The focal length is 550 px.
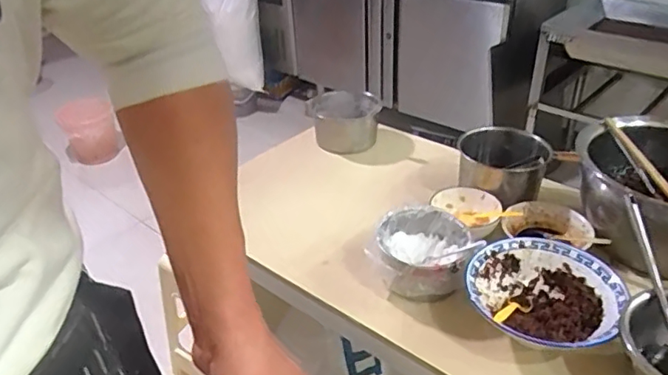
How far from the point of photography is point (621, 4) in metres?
2.031

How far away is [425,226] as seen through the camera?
0.824 m

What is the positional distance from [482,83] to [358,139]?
3.170ft

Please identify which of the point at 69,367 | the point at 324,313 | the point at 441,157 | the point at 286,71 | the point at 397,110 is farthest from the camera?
the point at 286,71

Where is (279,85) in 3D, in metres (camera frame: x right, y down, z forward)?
(-0.279, -0.521, 2.803)

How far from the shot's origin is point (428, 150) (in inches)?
43.65

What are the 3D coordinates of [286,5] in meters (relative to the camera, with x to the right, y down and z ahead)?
(-0.208, -0.794, 2.383)

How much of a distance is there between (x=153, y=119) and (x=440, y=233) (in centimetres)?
52.3

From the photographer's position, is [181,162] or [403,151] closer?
[181,162]

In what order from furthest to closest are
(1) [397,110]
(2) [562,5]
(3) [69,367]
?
1. (1) [397,110]
2. (2) [562,5]
3. (3) [69,367]

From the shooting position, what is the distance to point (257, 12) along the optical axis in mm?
2542

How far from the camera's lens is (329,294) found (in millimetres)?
786

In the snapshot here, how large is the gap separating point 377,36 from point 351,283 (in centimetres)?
150.3

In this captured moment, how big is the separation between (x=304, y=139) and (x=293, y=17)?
54.16 inches

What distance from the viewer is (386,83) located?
2182 mm

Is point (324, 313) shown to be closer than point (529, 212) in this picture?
Yes

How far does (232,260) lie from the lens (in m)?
0.382

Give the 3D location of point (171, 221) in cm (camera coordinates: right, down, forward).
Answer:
(-11.9, 2.5, 39.9)

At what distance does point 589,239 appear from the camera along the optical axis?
814mm

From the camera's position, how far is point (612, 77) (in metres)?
2.105

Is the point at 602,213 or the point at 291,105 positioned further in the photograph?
the point at 291,105

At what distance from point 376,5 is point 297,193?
47.08 inches

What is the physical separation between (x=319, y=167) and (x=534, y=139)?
412 mm
